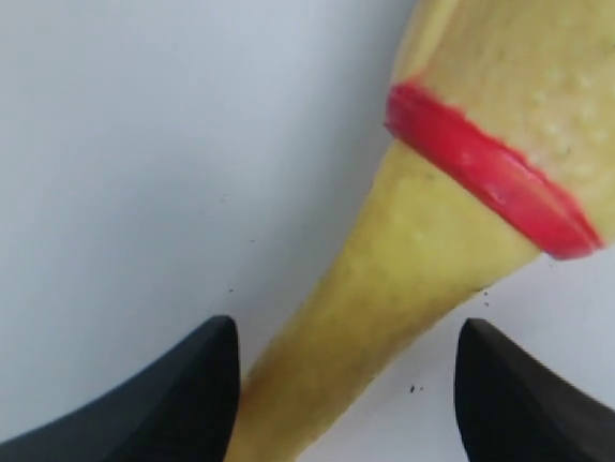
In the plane at right angles to the fingers, the tool must move to align with the chicken at pixel <537, 120> by 3.0 cm to the right and 6.1 cm up.
